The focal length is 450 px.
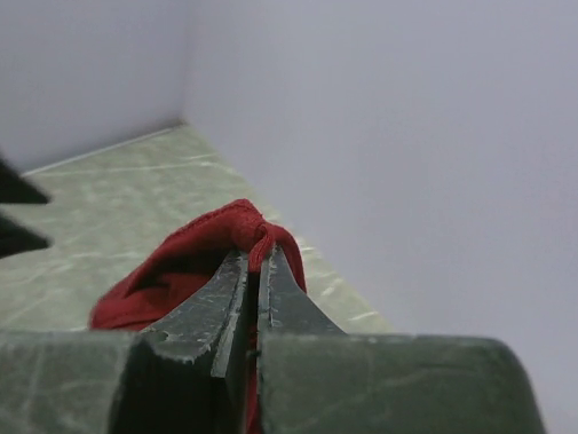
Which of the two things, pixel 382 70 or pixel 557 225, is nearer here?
pixel 557 225

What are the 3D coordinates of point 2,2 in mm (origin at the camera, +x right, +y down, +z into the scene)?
(-465, -347, 694)

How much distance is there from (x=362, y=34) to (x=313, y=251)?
432 millimetres

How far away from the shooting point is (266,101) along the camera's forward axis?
2.880 feet

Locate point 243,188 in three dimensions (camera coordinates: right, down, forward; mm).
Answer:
(-102, -64, 998)

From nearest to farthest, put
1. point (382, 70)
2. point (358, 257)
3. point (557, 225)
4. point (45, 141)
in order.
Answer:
point (557, 225) < point (382, 70) < point (358, 257) < point (45, 141)

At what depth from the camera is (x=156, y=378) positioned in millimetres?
40

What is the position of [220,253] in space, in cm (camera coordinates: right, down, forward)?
(-2.3, 1.2, 15.0)

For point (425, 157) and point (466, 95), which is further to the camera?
point (425, 157)

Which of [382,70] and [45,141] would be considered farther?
[45,141]

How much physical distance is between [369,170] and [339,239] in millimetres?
172

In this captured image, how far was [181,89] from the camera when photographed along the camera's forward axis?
1080mm

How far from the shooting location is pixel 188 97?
1.077m

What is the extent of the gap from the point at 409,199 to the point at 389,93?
0.555 ft

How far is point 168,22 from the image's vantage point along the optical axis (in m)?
0.931

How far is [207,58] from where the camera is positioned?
38.05 inches

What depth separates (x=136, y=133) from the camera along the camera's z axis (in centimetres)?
107.4

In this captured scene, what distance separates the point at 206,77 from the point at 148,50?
13.6cm

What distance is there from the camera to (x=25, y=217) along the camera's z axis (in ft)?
2.671

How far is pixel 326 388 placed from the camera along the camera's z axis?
0.032 m

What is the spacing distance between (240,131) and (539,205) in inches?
23.78

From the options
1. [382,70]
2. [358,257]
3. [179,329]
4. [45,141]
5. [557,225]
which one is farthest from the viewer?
[45,141]

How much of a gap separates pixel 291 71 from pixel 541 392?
2.117ft
